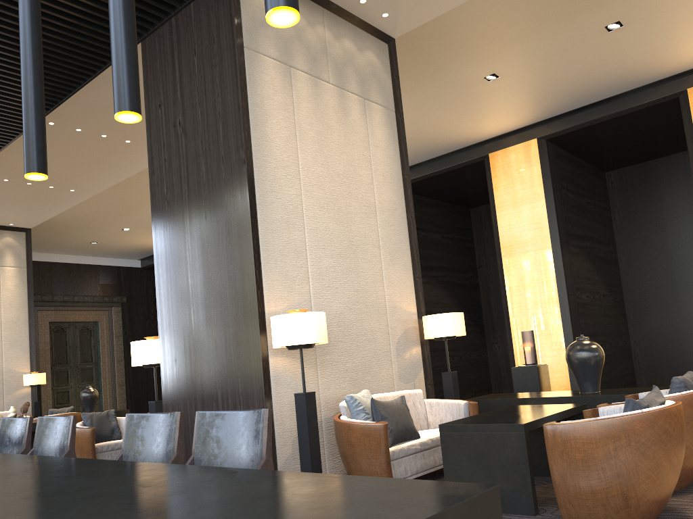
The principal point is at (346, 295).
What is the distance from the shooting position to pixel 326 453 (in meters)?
4.51

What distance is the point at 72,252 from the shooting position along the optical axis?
15.1 metres

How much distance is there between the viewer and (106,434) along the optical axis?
668cm

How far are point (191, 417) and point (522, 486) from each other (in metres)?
2.53

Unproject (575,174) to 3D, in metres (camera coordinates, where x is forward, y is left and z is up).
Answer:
(10.22, -3.91, 2.07)

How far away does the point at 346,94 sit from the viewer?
5368 mm

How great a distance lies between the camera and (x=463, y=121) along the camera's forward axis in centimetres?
899

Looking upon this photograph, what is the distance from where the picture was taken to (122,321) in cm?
1620

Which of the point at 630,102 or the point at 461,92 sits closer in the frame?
the point at 461,92

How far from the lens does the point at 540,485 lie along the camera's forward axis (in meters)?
4.12

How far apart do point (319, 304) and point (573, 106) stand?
243 inches

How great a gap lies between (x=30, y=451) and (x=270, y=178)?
7.90ft

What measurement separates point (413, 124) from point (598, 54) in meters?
2.66

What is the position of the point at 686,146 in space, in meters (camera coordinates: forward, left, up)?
(10.42, -5.92, 2.58)

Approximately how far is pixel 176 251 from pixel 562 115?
6.76 metres

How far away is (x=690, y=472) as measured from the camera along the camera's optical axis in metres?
3.62

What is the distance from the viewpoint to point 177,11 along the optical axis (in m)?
4.88

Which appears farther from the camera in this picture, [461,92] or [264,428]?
[461,92]

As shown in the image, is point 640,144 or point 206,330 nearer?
point 206,330

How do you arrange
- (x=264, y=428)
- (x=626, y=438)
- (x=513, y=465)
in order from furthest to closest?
(x=513, y=465)
(x=626, y=438)
(x=264, y=428)

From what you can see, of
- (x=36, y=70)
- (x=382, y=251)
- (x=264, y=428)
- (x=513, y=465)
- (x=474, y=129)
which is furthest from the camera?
(x=474, y=129)

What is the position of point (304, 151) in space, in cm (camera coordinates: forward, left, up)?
(483, 34, 116)

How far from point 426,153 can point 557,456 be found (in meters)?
7.88
